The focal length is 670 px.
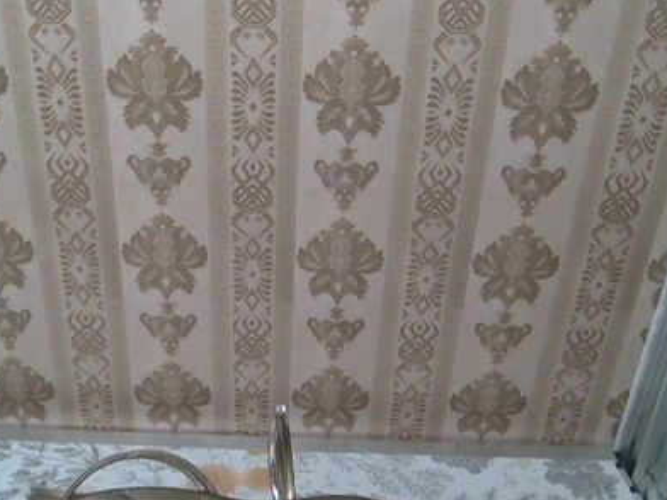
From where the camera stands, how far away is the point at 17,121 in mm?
482

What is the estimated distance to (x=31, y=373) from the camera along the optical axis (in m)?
0.566

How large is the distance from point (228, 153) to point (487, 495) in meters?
0.336

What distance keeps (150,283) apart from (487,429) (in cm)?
33.1

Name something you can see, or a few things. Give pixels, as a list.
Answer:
- keyring [279,458]

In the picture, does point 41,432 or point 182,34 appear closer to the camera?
point 182,34

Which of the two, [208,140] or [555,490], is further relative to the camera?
[555,490]

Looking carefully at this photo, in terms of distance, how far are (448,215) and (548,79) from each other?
0.119 m

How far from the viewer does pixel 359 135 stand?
50.0cm

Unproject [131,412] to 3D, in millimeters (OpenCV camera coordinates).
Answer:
(-184, 148, 587)

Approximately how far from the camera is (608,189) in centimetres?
52.7

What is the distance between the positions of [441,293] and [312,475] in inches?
7.21

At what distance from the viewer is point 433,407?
60.0 centimetres

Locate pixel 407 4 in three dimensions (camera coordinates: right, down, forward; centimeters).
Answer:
(4.9, -16.6, 46.7)

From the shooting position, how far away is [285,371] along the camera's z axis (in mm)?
578

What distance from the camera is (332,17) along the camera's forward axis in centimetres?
46.7

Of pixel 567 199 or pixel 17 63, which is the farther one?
pixel 567 199

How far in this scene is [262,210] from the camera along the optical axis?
1.704 ft
